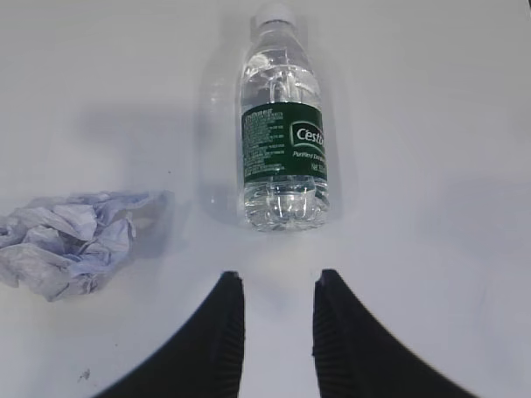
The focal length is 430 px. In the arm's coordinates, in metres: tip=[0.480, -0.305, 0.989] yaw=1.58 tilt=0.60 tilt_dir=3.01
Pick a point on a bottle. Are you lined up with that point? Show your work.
Bottle: pixel (284, 162)
Where the gripper would land if lowered vertically: (246, 273)
Error right in the picture: about 0.024 m
Error up in the picture: about 0.074 m
Picture right, in the arm's axes = (cos(yaw), sin(yaw)) = (cos(1.58), sin(1.58)) = (-0.009, 1.000)
Picture up, in the arm's axes = (-sin(yaw), cos(yaw)) = (-1.000, -0.009)
Move = error right * picture right + error up * picture up = 0.024 * (-0.009, 1.000) + 0.074 * (-1.000, -0.009) = (-0.074, 0.023) m
Goal = tip + move = (0.480, -0.305) + (-0.074, 0.023) = (0.406, -0.282) m
Length of the move = sqrt((-0.074)^2 + 0.023^2) = 0.077 m
Lined up (within 0.02 m)? 0.077 >= 0.02, so no
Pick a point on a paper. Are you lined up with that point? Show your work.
Paper: pixel (61, 245)
Where the gripper would land if lowered vertically: (246, 273)
Error right in the picture: about -0.120 m
Error up in the picture: about 0.021 m
Picture right, in the arm's axes = (cos(yaw), sin(yaw)) = (cos(1.58), sin(1.58)) = (-0.009, 1.000)
Picture up, in the arm's axes = (-sin(yaw), cos(yaw)) = (-1.000, -0.009)
Move = error right * picture right + error up * picture up = -0.120 * (-0.009, 1.000) + 0.021 * (-1.000, -0.009) = (-0.020, -0.120) m
Goal = tip + move = (0.480, -0.305) + (-0.020, -0.120) = (0.460, -0.425) m
Length of the move = sqrt((-0.020)^2 + (-0.120)^2) = 0.122 m
Lined up (within 0.02 m)? 0.122 >= 0.02, so no
